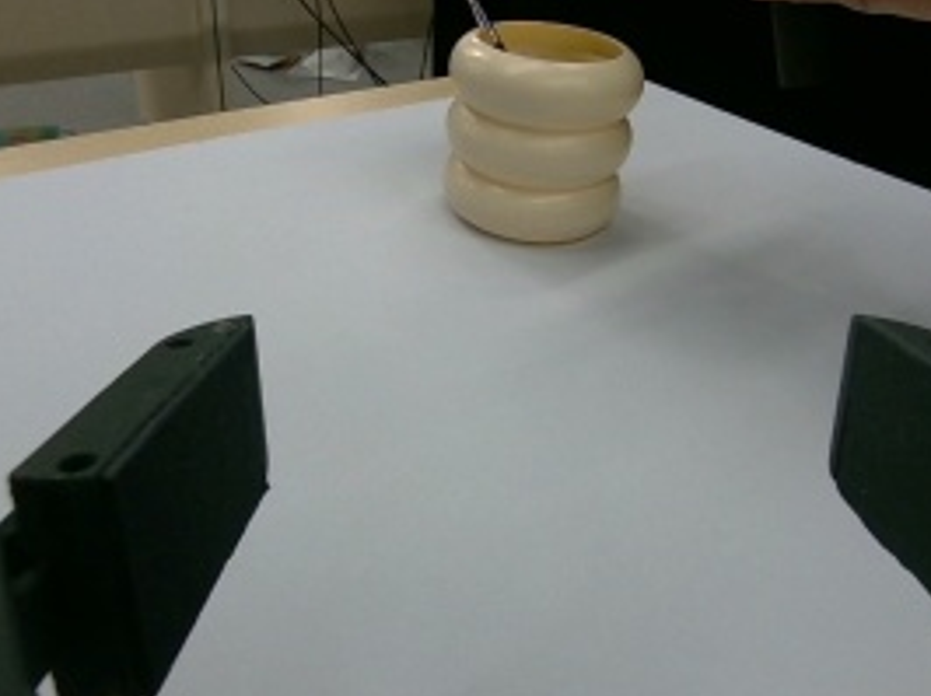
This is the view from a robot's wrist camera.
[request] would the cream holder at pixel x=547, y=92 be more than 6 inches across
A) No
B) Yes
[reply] A)
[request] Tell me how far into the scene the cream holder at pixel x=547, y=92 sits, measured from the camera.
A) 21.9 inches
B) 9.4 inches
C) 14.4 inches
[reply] C)
